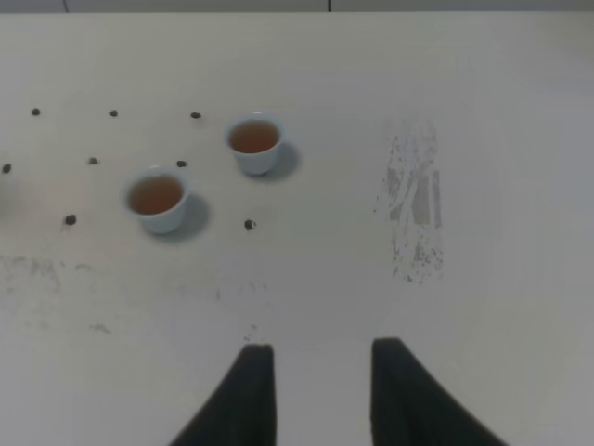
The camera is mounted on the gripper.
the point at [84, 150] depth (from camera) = 55.1 cm
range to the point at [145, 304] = 43.3 cm
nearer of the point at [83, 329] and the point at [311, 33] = The point at [83, 329]
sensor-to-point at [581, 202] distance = 47.5 cm
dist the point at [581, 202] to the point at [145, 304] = 36.8 cm
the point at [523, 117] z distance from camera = 54.7 cm
